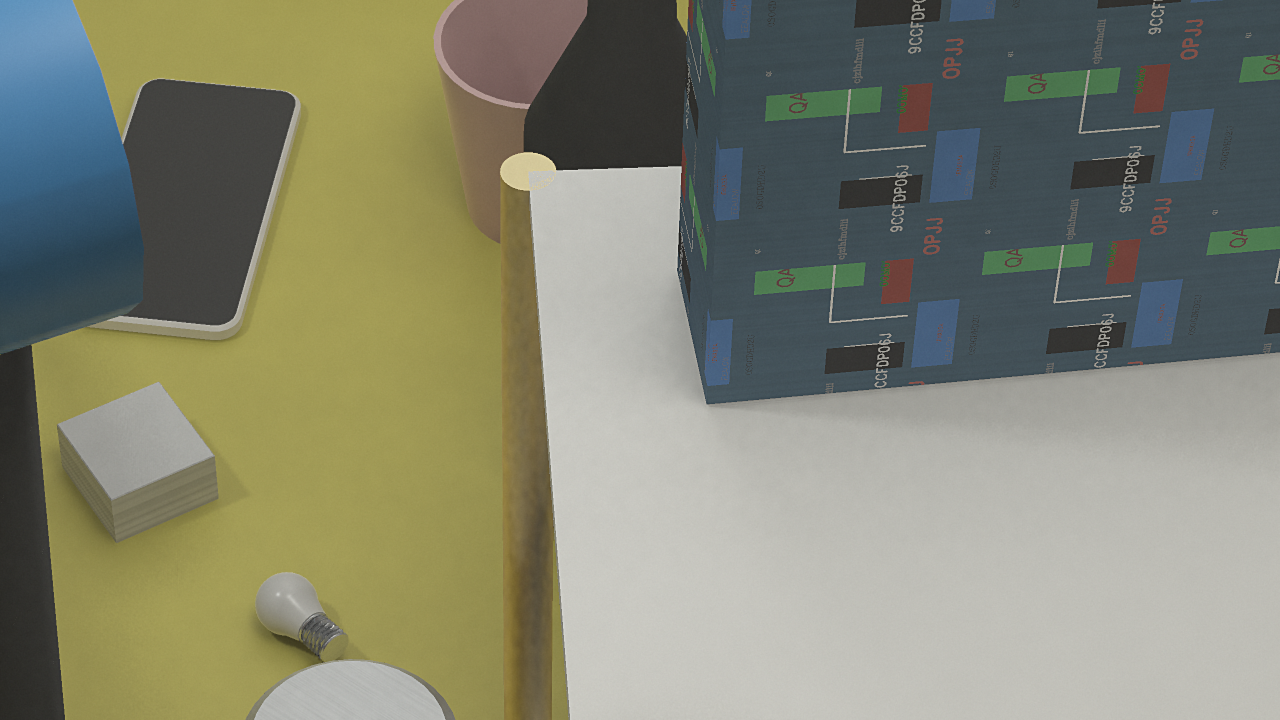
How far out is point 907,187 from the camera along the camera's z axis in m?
0.996

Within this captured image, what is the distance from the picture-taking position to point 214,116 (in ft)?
5.142

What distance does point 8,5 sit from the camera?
0.762 meters

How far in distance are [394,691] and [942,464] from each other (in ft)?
0.861

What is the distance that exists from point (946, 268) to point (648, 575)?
0.400ft

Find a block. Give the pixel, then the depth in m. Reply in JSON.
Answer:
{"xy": [138, 462], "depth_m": 1.401}

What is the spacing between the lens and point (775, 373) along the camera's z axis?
104.2 cm

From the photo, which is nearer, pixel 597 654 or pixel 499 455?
pixel 597 654

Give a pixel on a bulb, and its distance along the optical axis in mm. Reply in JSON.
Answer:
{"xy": [299, 615], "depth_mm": 1357}

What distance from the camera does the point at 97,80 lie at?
0.762 m

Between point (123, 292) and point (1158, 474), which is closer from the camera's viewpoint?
point (123, 292)

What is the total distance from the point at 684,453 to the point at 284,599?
361 mm

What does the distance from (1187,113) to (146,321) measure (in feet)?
1.987

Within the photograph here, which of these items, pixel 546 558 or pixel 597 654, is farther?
pixel 546 558

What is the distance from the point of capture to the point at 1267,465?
1.036 metres

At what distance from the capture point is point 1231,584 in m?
1.004

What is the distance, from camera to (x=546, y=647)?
1.272 metres

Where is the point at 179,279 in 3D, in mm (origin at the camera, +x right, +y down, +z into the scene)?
(-191, -33, 1497)

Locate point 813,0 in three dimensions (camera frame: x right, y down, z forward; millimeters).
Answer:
(45, -94, 942)
